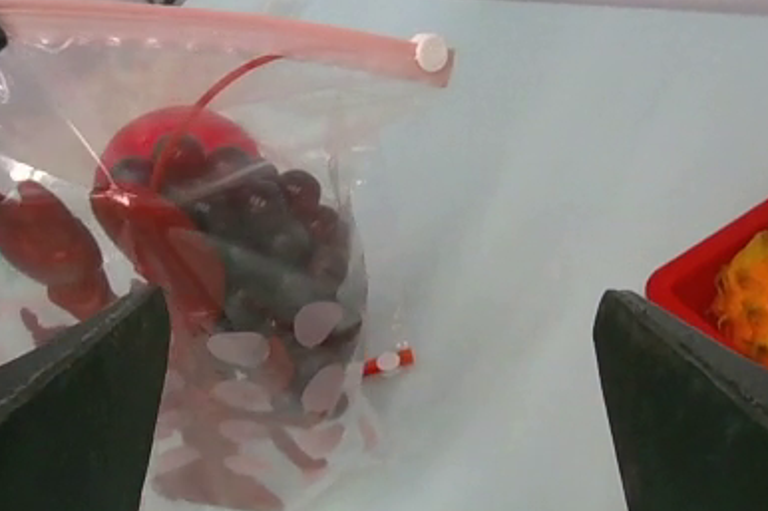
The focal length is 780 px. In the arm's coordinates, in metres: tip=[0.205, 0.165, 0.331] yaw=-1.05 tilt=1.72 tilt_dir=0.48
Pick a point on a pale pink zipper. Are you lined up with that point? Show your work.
Pale pink zipper: at (30, 26)
Spot straight below the gripper: below the image
Error right in the image ~ -0.120 m
Error up in the image ~ 0.177 m
Image right, in the arm's axes = (cos(yaw), sin(yaw)) = (cos(-1.05), sin(-1.05)) = (0.498, -0.867)
Image up, in the arm's axes = (-sin(yaw), cos(yaw)) = (0.867, 0.498)
Move = error right * image right + error up * image up = -0.120 * (0.498, -0.867) + 0.177 * (0.867, 0.498) = (0.094, 0.192) m
Target = tip + move = (0.205, 0.165) + (0.094, 0.192) = (0.299, 0.357) m
Length of the move = sqrt(0.094**2 + 0.192**2) = 0.214 m
Lined up (within 0.02 m)? 0.214 >= 0.02, so no
